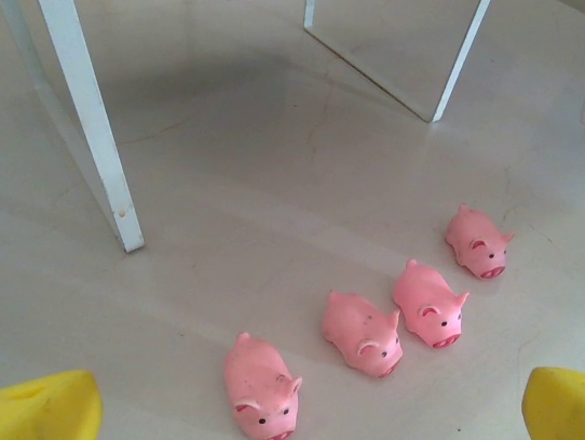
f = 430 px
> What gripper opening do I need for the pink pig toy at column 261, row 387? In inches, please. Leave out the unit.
1.2
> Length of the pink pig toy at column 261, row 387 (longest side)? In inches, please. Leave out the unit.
1.8
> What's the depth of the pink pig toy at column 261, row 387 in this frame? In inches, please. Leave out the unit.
7.5
